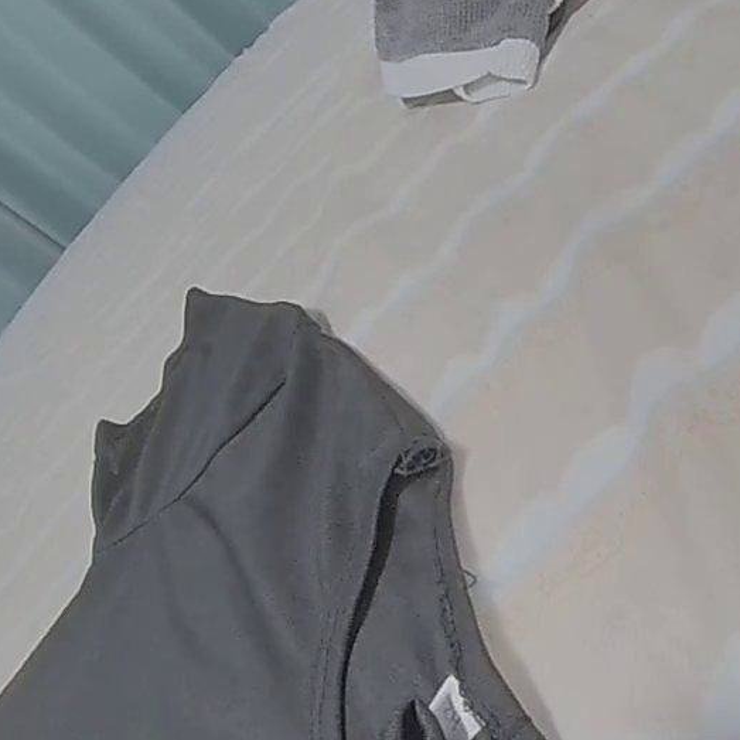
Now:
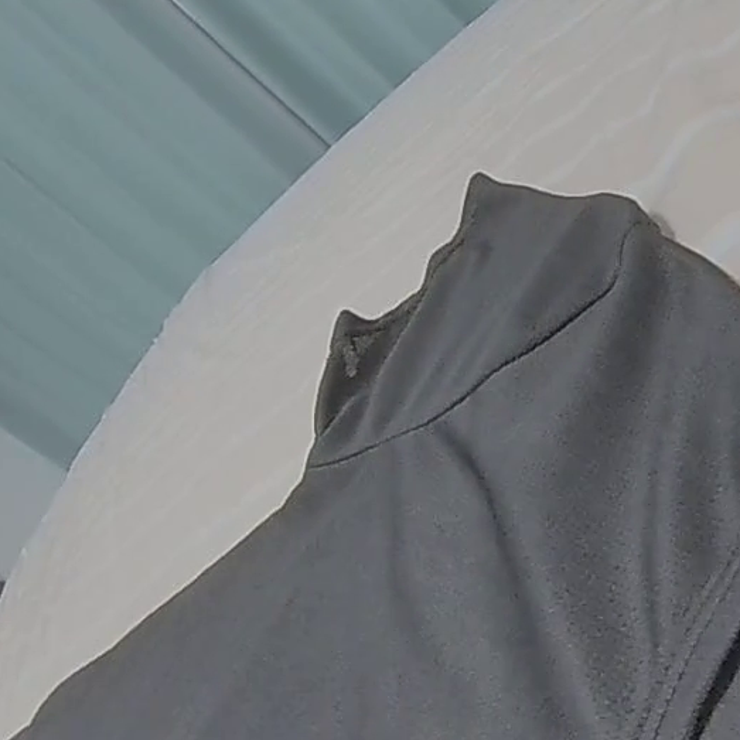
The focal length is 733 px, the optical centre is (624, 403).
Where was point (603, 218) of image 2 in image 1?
[281, 322]
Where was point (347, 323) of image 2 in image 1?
[105, 430]
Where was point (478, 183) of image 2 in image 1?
[195, 295]
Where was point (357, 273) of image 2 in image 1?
[107, 380]
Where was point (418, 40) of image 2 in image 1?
[135, 130]
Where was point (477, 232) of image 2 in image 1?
[198, 338]
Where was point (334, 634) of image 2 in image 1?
[138, 665]
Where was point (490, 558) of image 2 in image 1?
[230, 579]
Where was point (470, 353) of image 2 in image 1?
[202, 438]
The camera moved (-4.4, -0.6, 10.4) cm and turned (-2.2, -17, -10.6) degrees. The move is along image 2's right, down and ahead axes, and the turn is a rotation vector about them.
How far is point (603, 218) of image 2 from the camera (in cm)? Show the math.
Match in image 1: (281, 322)
Lens distortion: too large to triangulate
Depth by eye ~ 26.4 cm
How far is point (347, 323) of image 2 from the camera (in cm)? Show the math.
Match in image 1: (105, 430)
Lens distortion: too large to triangulate
Depth by eye ~ 35.0 cm
